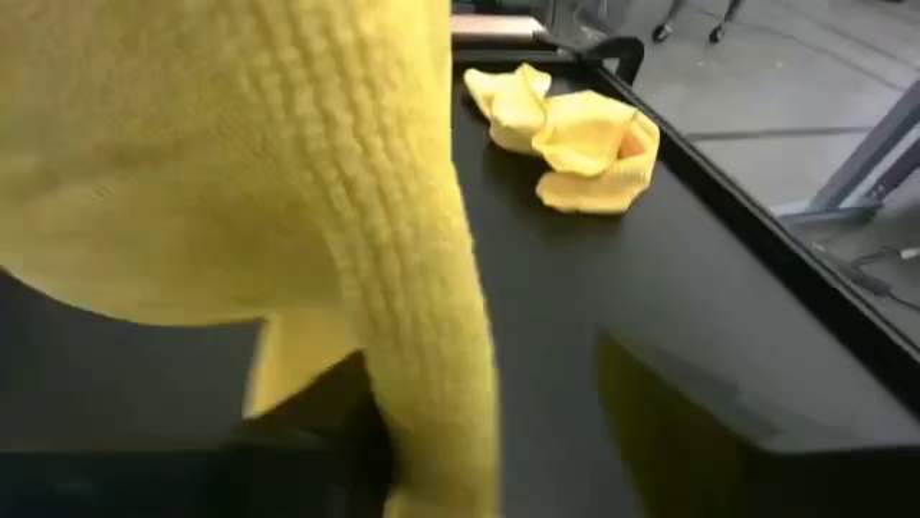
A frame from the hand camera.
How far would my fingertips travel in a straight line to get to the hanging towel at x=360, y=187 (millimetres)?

57

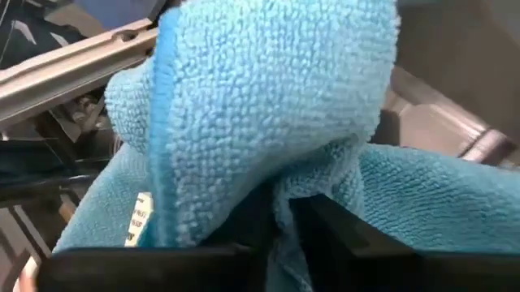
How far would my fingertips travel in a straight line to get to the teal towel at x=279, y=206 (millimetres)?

27

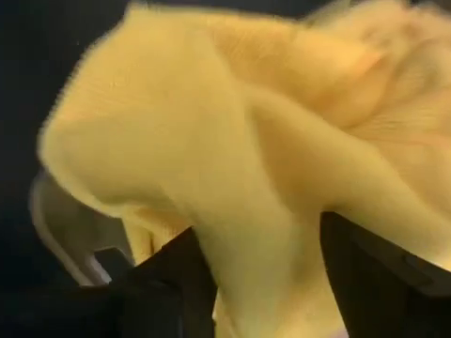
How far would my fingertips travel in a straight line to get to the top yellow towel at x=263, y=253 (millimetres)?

14

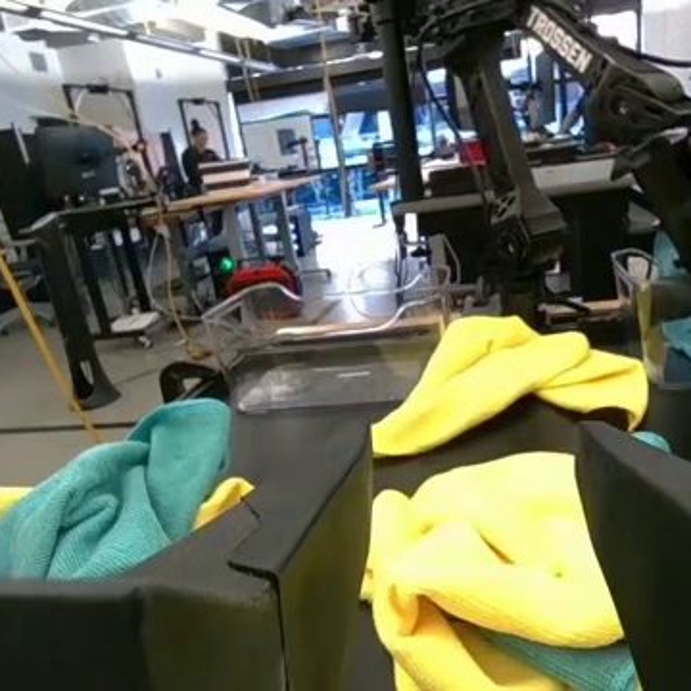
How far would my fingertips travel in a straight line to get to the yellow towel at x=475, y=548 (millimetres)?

195

